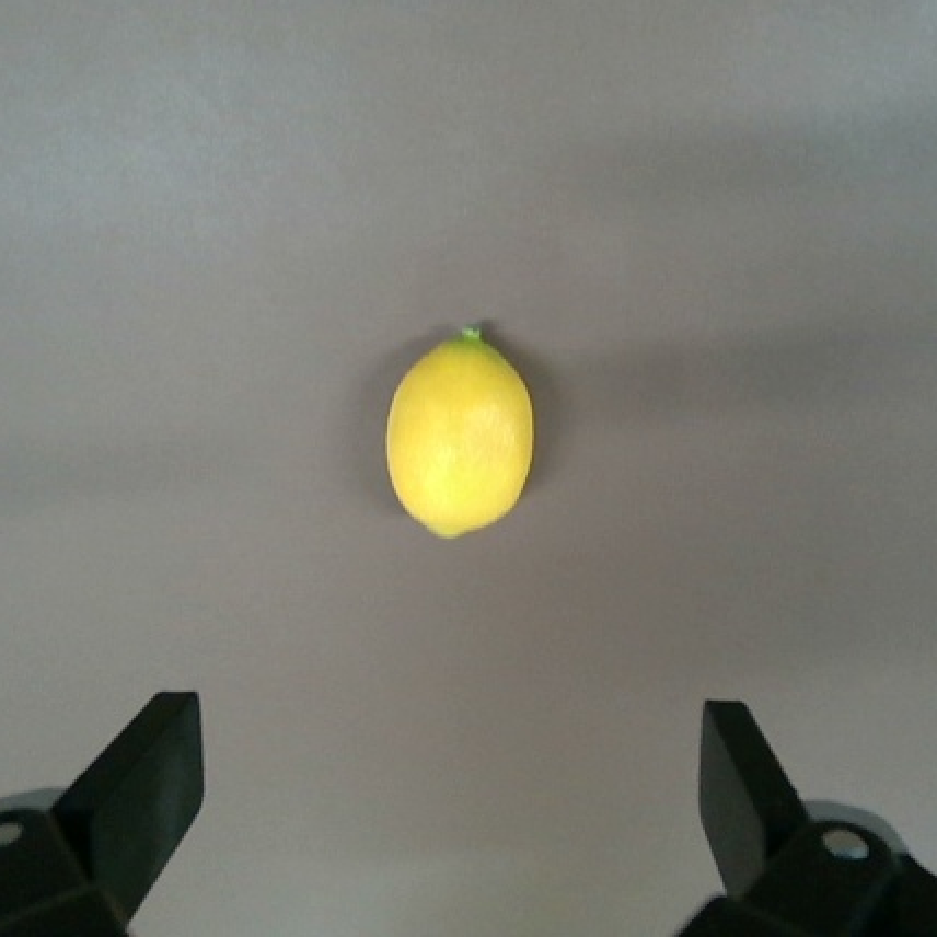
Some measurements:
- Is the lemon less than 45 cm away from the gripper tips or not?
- Yes
